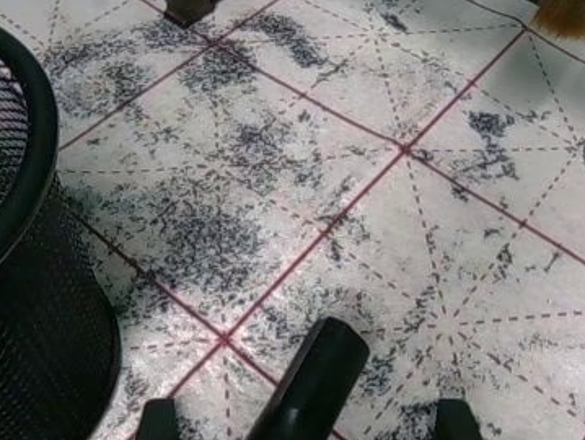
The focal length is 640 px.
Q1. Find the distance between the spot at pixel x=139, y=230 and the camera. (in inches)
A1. The depth is 8.4 inches.

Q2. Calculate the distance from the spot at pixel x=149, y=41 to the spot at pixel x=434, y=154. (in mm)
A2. Around 128 millimeters, point to point.

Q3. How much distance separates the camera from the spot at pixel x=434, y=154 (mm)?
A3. The depth is 239 millimeters.

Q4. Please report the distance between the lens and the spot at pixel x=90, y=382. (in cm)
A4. Somewhere near 16.6 centimeters.

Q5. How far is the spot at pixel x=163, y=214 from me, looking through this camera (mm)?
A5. The camera is 218 millimeters from the spot at pixel x=163, y=214.

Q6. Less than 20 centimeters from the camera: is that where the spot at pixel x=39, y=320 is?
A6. Yes

